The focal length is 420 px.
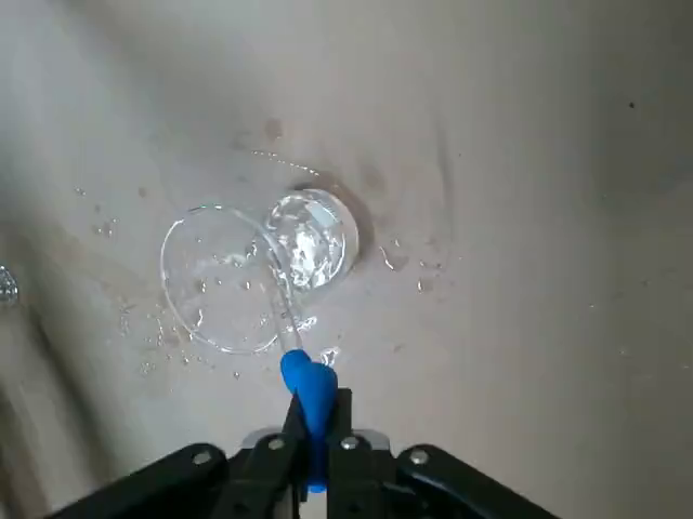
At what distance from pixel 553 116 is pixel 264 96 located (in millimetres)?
213

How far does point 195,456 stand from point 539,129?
270 mm

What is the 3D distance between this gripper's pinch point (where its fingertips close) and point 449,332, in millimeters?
196

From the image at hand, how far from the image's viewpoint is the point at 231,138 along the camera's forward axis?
355 millimetres

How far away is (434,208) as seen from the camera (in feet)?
1.013

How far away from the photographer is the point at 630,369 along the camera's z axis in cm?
28.9

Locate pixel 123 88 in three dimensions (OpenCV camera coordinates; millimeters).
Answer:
(-206, -159, 382)

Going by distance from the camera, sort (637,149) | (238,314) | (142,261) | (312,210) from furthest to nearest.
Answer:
(142,261) → (238,314) → (312,210) → (637,149)

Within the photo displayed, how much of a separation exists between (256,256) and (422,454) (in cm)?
29.9

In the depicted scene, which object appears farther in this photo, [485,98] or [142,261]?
[142,261]

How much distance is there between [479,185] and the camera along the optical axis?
0.293 m

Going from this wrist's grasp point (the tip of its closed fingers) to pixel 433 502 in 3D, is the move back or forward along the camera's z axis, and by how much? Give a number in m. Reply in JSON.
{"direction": "back", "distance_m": 0.061}

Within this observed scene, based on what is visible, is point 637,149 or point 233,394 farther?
point 233,394

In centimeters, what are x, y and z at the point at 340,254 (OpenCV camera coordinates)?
(-0.6, -0.5, 34.0)

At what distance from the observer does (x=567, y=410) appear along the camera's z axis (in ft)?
1.026

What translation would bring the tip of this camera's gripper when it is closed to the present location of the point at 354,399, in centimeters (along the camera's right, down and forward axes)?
(1.5, 7.1, 22.5)

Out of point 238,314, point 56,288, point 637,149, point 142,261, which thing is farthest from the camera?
point 56,288

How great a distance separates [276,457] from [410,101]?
0.259 meters

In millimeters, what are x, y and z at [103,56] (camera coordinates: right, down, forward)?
(-224, -188, 382)

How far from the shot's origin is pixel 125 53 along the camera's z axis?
1.219ft

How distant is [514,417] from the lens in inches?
12.98

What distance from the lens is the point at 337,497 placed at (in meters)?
0.081

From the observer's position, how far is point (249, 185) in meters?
0.361

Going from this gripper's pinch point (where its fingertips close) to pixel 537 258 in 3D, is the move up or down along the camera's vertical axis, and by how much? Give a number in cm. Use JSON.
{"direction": "up", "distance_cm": 5.6}

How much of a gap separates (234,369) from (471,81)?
0.336 meters

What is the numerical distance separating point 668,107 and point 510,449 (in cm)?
26.7
